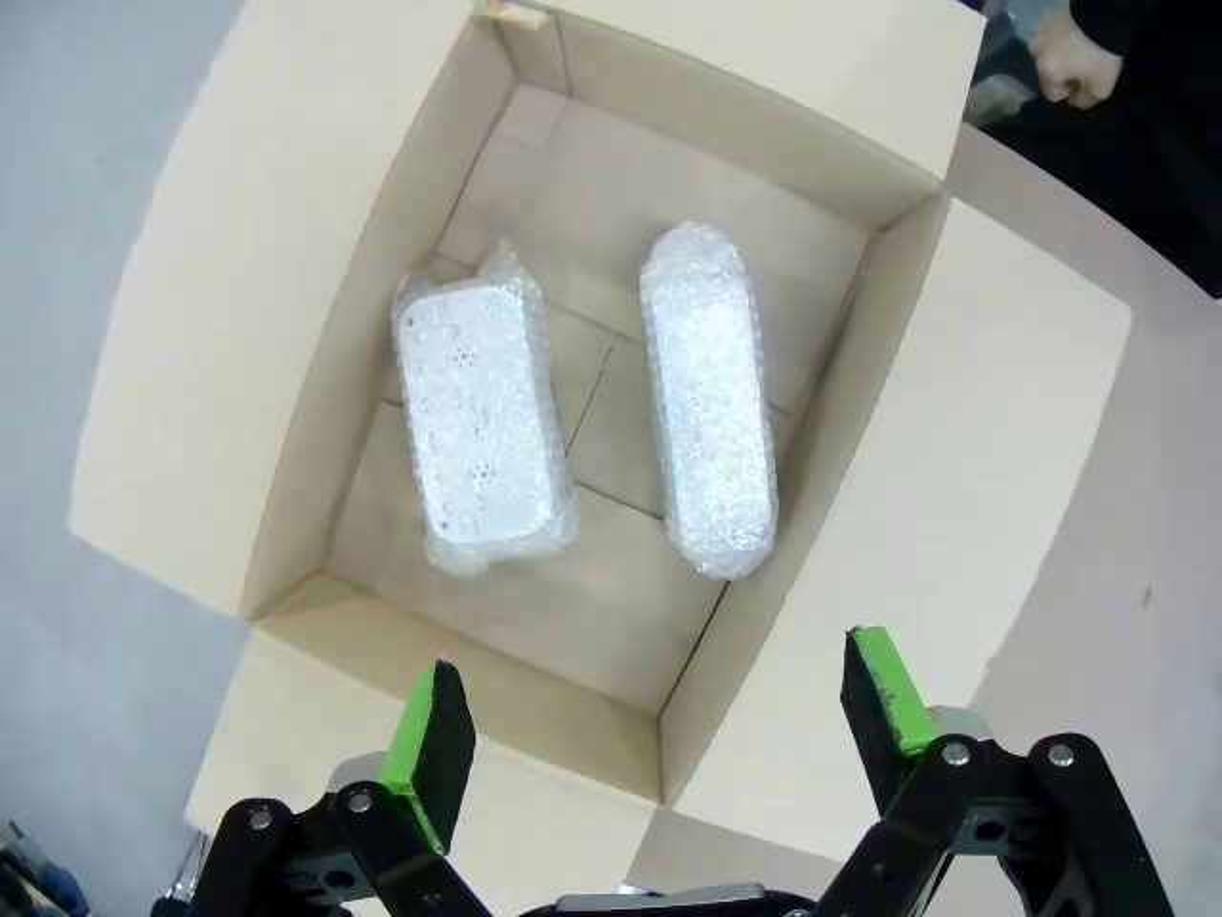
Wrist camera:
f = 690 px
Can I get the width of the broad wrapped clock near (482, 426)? 8.0 centimetres
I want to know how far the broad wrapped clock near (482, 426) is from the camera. 36.2 centimetres
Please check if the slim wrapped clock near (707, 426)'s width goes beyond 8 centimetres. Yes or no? no
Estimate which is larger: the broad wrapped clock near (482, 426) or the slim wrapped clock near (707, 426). the slim wrapped clock
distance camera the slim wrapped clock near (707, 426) 33.6 centimetres
